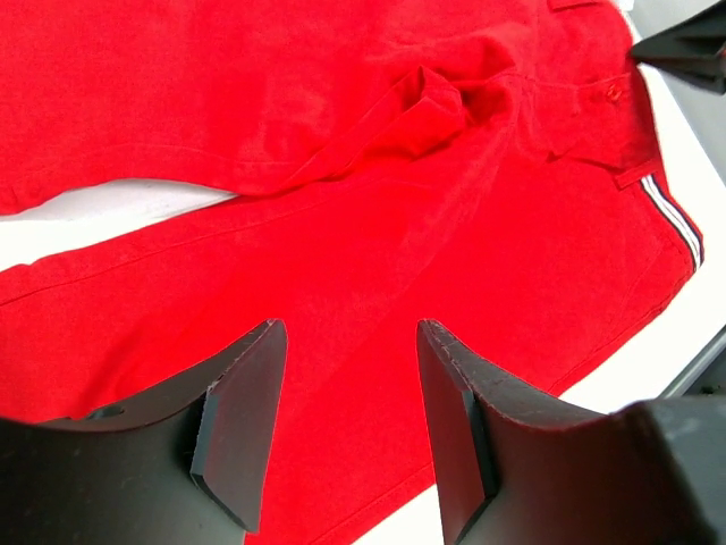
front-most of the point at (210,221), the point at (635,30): The point at (210,221).
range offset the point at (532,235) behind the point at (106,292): 14 cm.
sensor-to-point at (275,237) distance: 27 cm.
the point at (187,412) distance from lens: 7 cm.
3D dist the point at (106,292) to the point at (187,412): 19 cm.
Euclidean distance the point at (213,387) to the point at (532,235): 33 cm.
